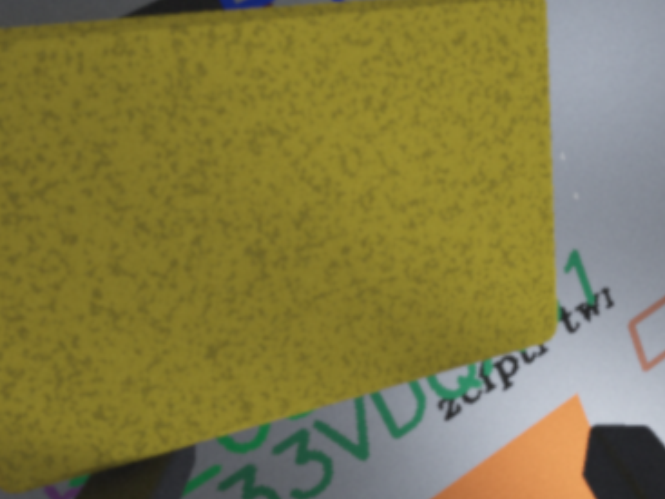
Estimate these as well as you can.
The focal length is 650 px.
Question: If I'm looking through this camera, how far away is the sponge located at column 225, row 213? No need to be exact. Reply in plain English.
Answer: I'd estimate 99 mm.

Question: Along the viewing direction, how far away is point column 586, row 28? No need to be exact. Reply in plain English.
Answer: I'd estimate 144 mm.

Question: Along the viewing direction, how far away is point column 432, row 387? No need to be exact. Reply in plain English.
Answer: Around 149 mm.

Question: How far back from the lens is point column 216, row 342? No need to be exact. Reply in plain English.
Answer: Point column 216, row 342 sits about 102 mm away.

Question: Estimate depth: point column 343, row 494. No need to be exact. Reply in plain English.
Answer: Approximately 146 mm.

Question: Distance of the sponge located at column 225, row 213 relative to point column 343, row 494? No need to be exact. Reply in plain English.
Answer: Somewhere around 79 mm.

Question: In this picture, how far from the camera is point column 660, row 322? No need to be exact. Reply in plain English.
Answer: Estimated at 169 mm.

